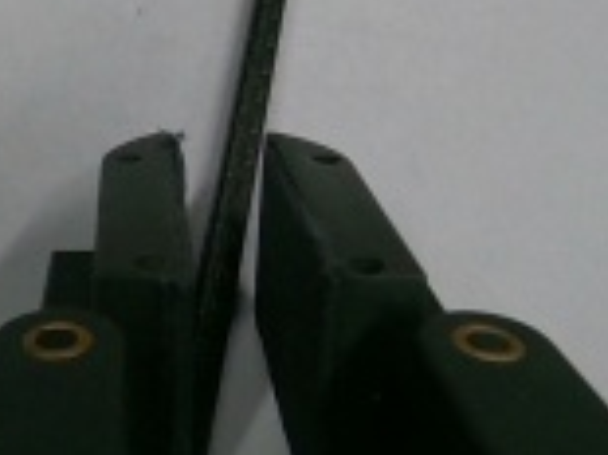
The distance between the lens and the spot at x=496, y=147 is 5.3 inches.
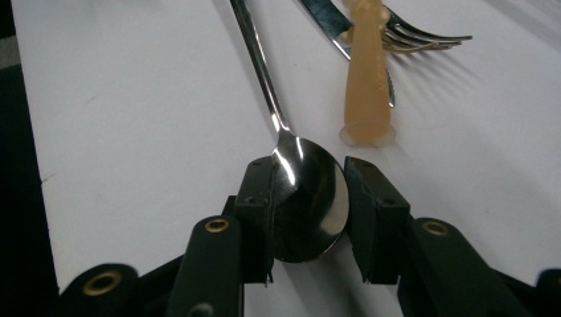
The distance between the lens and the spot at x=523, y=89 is 4.9 inches.
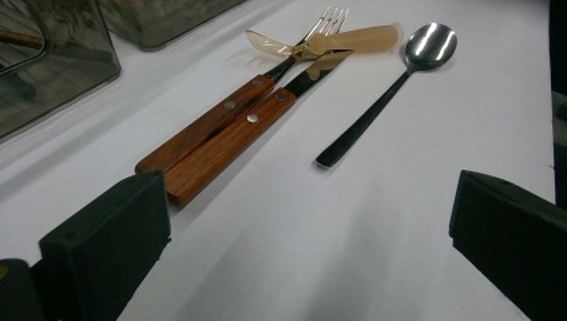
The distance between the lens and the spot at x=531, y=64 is 10.3 inches.
